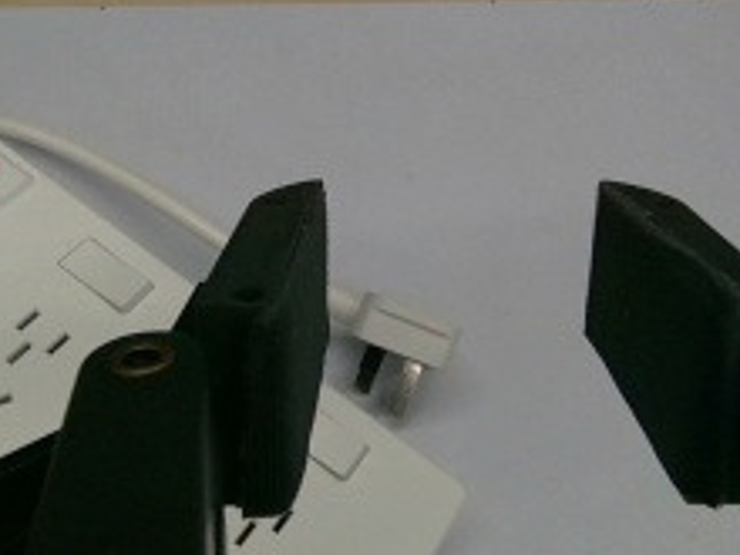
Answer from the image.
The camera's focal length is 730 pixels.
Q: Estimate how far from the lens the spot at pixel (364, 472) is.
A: 229 mm
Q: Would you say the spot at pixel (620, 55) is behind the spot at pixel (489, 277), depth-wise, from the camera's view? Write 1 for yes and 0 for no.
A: 1
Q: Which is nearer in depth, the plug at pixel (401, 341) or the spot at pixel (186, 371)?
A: the spot at pixel (186, 371)
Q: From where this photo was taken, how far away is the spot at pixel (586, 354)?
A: 289 mm
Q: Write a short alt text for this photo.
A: Black gripper jaws held open above a white power strip and its plug.
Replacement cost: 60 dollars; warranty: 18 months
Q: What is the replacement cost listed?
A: The replacement cost listed is 60 dollars.
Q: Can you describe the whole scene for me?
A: Two black gripper jaws reach into view over a plain, pale surface. A white power strip with switches and sockets lies at the lower left, partly hidden by the left jaw. Its white cable runs behind that jaw towards a white plug with metal pins.
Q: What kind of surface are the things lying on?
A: They are lying on a plain, pale grey surface.
